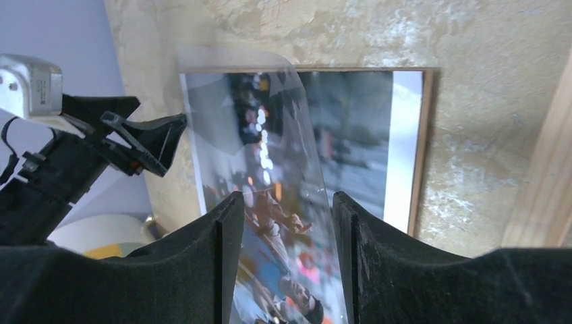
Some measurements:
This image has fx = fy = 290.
Measured from the fingertips, the wooden strip at (539,223) is 12cm away.
